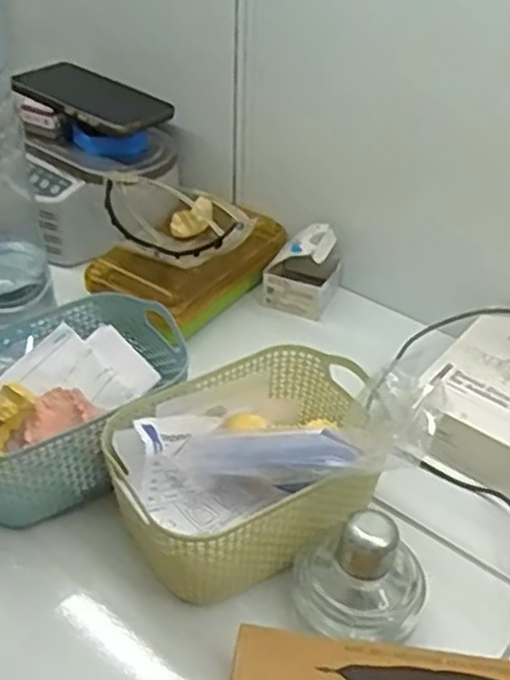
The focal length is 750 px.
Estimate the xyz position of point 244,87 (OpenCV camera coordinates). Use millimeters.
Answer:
(-12, -225, 693)

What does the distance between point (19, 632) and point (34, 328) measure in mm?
219

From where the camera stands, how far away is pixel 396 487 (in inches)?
20.87

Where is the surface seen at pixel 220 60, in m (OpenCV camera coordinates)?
(-0.032, -0.246, 0.684)

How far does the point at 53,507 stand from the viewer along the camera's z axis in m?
0.49

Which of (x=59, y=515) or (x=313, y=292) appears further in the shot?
(x=313, y=292)

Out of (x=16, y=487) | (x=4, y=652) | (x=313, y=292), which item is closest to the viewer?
(x=16, y=487)

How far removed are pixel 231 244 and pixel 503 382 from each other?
230 millimetres

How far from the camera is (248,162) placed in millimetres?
726

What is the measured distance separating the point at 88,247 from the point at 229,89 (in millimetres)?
194

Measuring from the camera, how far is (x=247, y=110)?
70.4 centimetres

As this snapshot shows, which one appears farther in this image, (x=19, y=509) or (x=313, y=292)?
(x=313, y=292)

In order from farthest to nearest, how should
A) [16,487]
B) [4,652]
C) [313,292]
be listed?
1. [313,292]
2. [4,652]
3. [16,487]

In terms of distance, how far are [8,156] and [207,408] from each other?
0.768ft

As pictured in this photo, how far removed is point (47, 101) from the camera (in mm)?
701

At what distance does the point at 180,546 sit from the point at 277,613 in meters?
0.10

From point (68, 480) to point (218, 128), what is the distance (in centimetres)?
37.8

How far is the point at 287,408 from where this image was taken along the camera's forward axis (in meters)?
0.55

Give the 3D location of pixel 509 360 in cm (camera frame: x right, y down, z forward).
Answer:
(18.4, 1.7, 56.8)

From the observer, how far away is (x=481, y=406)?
53.3 cm

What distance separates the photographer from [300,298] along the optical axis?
0.66m

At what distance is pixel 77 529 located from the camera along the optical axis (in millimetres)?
507

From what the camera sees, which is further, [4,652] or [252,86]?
[252,86]
